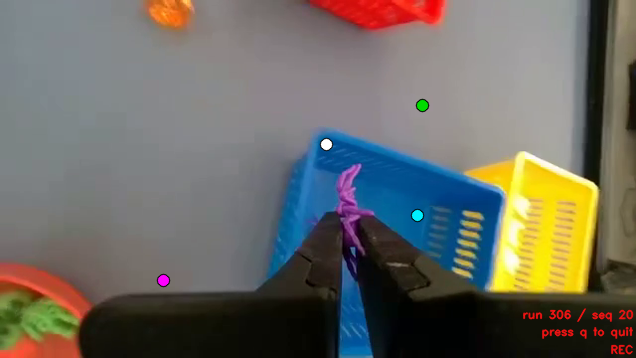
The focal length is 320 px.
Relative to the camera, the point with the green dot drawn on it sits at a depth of 26.4 centimeters.
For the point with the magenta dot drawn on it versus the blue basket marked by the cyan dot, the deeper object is the blue basket marked by the cyan dot.
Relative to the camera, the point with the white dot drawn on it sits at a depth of 17.4 centimeters.
